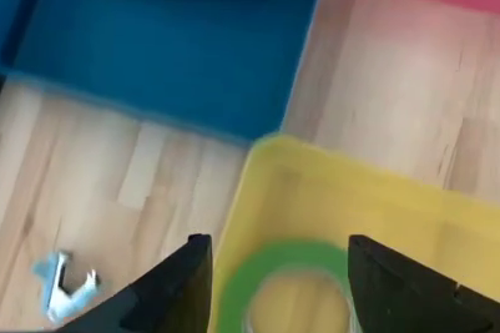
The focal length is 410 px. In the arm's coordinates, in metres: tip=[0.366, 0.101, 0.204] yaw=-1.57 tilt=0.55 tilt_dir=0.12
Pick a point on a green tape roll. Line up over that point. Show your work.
Green tape roll: at (291, 256)
Where the gripper would land: (281, 263)
Gap right in the picture ≈ 0.007 m
Gap up in the picture ≈ 0.005 m
Picture right, in the arm's axes = (cos(yaw), sin(yaw)) = (cos(-1.57), sin(-1.57)) = (0.001, -1.000)
Picture up, in the arm's axes = (-sin(yaw), cos(yaw)) = (1.000, 0.001)
Move = gap right × picture right + gap up × picture up = 0.007 × (0.001, -1.000) + 0.005 × (1.000, 0.001) = (0.005, -0.007) m
Goal = tip + move = (0.366, 0.101) + (0.005, -0.007) = (0.371, 0.094) m
Length of the move = √(0.005² + (-0.007)²) = 0.009 m
Lined up before moving (within 0.02 m)? 0.009 < 0.02, so yes
